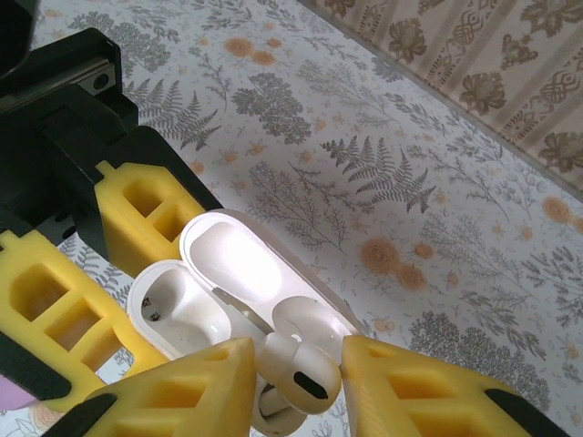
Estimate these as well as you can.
The way the white earbud at pixel <304, 375> must go, vertically in the frame, to land at the charging case at pixel <230, 254> is up.
The gripper lines up with the charging case at pixel <230, 254> by moving to the left.
